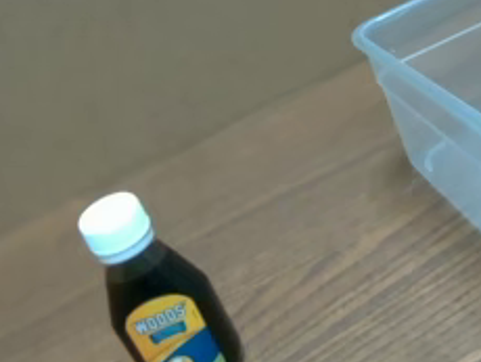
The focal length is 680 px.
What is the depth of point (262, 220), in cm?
47.0
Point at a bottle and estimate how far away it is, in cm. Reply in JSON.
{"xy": [174, 327], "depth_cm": 32.6}
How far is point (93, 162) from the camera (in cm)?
60.6
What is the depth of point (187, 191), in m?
0.548
